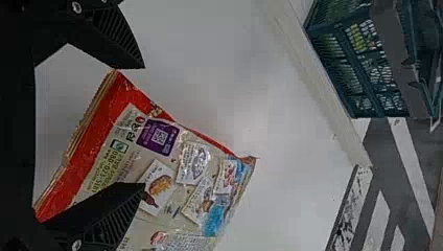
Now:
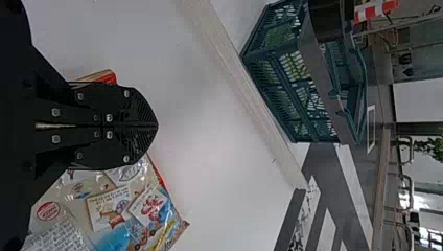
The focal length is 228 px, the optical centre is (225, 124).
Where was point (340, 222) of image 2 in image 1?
[394, 205]
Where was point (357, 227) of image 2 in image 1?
[416, 212]
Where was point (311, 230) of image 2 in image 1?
[362, 212]
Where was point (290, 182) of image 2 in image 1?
[351, 158]
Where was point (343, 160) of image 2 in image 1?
[400, 141]
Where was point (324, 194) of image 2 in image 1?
[377, 175]
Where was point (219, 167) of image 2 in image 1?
[285, 141]
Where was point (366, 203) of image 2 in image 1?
[427, 187]
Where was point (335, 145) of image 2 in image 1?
[391, 124]
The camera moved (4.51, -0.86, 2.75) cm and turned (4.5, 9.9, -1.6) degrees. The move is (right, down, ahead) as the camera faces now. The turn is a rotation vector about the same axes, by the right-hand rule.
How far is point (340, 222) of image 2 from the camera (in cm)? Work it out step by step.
Same point in image 1: (394, 205)
Lens distortion: small
With the camera's turn undone = (394, 205) rotated by (-4.5, -9.9, 1.6) degrees = (341, 220)
Parallax in y = 220 - 222 = -2 px, too small to triangulate
Estimated depth ≈ 344.5 cm
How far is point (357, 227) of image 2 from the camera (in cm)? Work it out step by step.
Same point in image 1: (416, 212)
Lens distortion: small
With the camera's turn undone = (416, 212) rotated by (-4.5, -9.9, 1.6) degrees = (359, 226)
Parallax in x = 359 - 357 = 2 px, too small to triangulate
Estimated depth ≈ 432.0 cm
